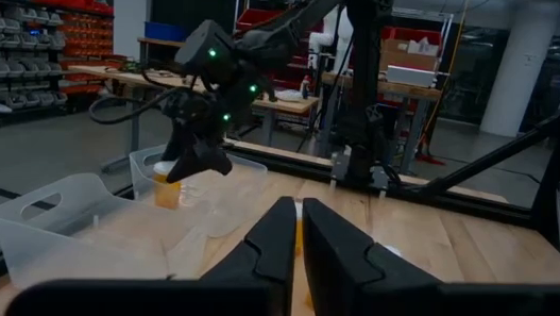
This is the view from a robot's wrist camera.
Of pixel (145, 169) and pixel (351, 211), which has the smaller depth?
Comparing how far pixel (145, 169) and pixel (351, 211) are from the camera, the nearer is pixel (145, 169).

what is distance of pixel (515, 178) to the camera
Pixel (515, 178) appears at a camera distance of 380 cm.

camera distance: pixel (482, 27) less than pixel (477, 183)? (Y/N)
N

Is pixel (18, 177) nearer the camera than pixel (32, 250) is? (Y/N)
N

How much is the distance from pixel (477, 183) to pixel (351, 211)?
distance from pixel (477, 183) to pixel (351, 211) is roughly 329 cm

